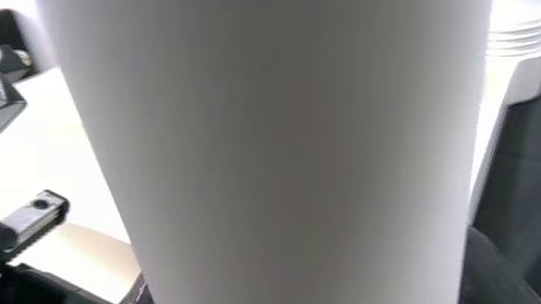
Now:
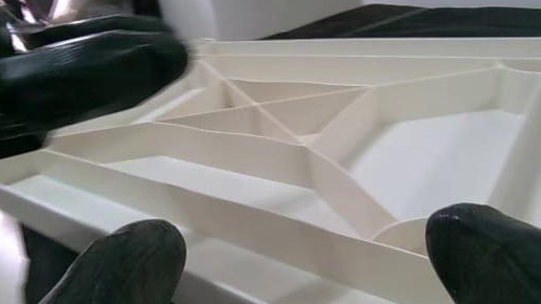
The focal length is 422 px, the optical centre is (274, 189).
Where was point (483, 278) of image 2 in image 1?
on the gripper
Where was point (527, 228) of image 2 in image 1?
on the gripper
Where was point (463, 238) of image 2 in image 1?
on the gripper
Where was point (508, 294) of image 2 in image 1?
on the gripper
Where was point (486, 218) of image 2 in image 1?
on the gripper
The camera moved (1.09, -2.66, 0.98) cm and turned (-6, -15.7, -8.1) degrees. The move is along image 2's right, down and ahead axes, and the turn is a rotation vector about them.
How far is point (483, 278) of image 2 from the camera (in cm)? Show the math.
In image 1: it moves with the camera, so can't triangulate
Depth by eye ~ 7.8 cm
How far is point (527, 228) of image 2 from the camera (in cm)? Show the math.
In image 1: it moves with the camera, so can't triangulate
Depth by eye ~ 7.8 cm
